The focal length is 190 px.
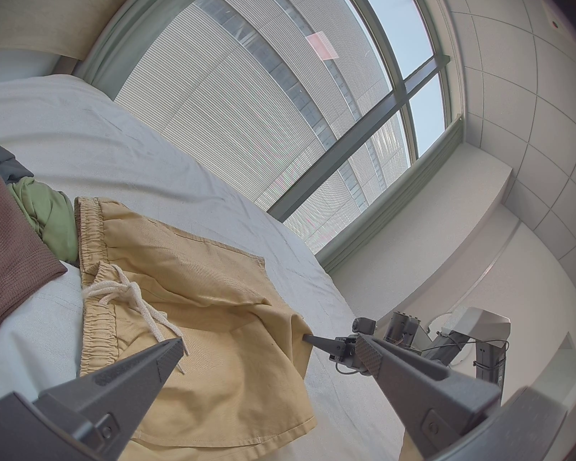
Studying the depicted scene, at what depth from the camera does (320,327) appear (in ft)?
1.780

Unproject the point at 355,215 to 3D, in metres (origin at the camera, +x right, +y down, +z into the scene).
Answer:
(0.733, -0.172, 1.997)

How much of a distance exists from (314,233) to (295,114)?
111.0 cm

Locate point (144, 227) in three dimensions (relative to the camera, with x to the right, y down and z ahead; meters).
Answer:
(-0.175, -0.007, 0.188)

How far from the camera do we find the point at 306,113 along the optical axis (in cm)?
120.3

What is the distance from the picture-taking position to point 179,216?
1.256 feet

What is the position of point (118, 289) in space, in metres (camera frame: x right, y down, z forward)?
(-0.164, 0.055, 0.128)

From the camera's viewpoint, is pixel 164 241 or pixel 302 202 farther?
pixel 302 202

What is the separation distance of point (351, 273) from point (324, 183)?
1.067 meters

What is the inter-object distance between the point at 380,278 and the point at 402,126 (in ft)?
5.224

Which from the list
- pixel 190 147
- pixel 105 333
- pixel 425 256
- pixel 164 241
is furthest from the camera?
pixel 425 256

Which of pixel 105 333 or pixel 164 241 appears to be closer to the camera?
pixel 105 333

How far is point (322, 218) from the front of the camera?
71.29 inches

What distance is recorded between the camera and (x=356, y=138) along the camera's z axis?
1.366 metres

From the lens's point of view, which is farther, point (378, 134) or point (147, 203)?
point (378, 134)

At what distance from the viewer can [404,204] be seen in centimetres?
198.3

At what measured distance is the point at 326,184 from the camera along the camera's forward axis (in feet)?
5.235

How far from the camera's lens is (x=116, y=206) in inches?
7.37

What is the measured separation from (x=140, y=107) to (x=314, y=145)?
1.184 meters

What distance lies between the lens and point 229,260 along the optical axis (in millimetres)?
402

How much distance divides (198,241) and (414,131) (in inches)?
90.92

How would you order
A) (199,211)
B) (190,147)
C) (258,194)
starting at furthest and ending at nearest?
(258,194)
(190,147)
(199,211)

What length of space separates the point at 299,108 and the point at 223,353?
139.6 centimetres
